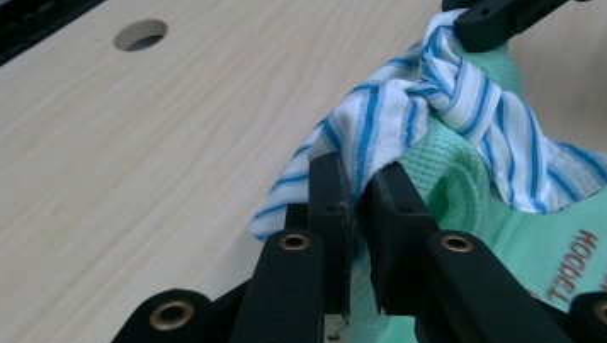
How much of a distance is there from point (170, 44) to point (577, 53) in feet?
1.089

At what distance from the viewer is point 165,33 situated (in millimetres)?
351

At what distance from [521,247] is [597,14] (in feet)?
0.789

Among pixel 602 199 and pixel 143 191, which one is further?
pixel 143 191

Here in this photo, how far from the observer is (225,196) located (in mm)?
230

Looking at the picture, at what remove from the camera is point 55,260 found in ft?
0.714

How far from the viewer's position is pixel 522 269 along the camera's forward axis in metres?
0.179

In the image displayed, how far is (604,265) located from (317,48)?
239 millimetres

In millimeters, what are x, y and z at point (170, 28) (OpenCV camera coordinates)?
(-123, -134, 346)

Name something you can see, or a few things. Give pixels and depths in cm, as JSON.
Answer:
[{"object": "mint-green knitted garment", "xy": [544, 238], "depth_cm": 18.7}]

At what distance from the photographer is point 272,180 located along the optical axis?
0.761 ft

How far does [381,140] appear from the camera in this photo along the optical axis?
98mm

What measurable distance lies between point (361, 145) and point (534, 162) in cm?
7.4

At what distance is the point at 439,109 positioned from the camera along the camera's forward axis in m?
0.110

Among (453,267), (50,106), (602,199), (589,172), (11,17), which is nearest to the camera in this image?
(453,267)

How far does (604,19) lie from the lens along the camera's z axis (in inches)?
11.25

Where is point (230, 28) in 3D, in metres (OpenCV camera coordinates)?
(-0.066, -0.130, 0.333)

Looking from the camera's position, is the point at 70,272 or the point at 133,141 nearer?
the point at 70,272
